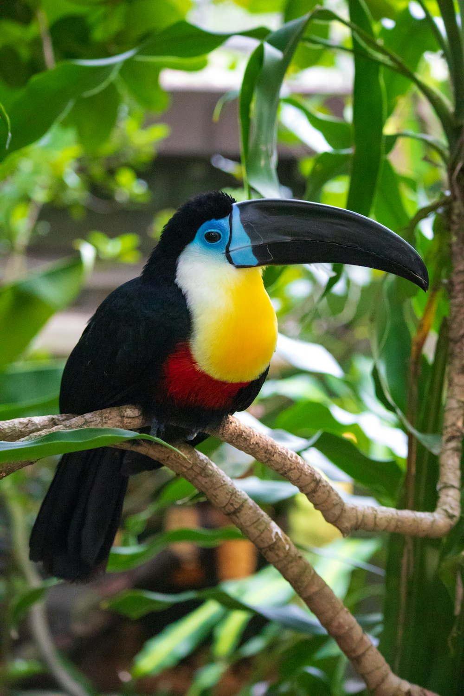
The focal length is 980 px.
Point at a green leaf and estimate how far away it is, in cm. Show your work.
Position in the image: (219, 596)
Opposite edges: (108, 601), (317, 621)
Span in the image = √((317 − 108)² + (621 − 601)²) = 210 px
Actual span ≈ 18.6 cm
Distance = focal length × actual span ÷ span in the image = 980 × 18.6 ÷ 210 = 86.8 cm
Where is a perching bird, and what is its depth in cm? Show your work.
Position in the image: (189, 347)
Opposite edges: (30, 556), (308, 203)
Span in the image = √((308 − 30)² + (556 − 203)²) = 449 px
Actual span ≈ 30.5 cm
Distance = focal length × actual span ÷ span in the image = 980 × 30.5 ÷ 449 = 66.6 cm
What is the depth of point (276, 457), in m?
0.641
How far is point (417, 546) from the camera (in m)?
0.771
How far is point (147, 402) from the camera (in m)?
0.665
